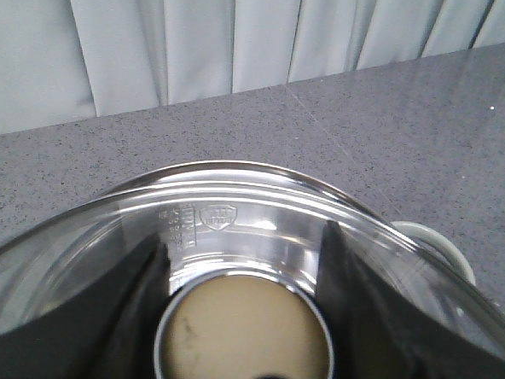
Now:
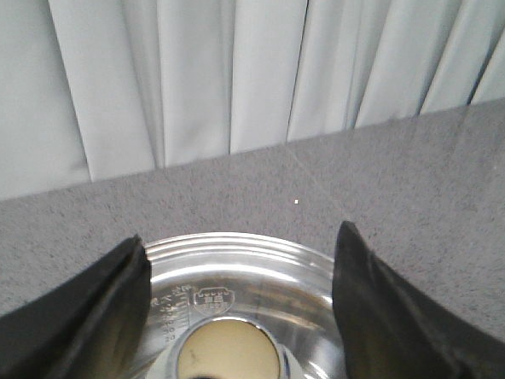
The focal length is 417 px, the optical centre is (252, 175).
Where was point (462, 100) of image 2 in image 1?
[464, 44]
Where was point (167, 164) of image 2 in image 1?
[170, 101]
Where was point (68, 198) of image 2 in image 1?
[75, 131]
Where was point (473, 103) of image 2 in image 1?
[475, 48]
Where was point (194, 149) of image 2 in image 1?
[196, 88]
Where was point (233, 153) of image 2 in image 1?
[235, 92]
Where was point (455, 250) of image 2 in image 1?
[447, 182]
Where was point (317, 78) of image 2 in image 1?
[320, 16]
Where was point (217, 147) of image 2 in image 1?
[219, 86]
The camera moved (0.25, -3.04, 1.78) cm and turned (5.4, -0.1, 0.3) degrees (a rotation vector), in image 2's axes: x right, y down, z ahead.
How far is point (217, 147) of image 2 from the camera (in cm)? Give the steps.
Match in image 1: (219, 86)
Lens distortion: small
Without the rotation = (219, 86) rotated by (-5.4, 0.1, -0.3) degrees = (220, 127)
Shift in y = 127 - 147 = -20 px
Pixels from centre = 127 - 175 = -48 px
Depth = (focal length * move down - pixels from centre * move ahead) / shift = (417 * (-3.04) - (-48) * 1.78) / (-20) = (-1267.68 - (-85.44)) / (-20) = -1182.24 / (-20) = 59.1 cm
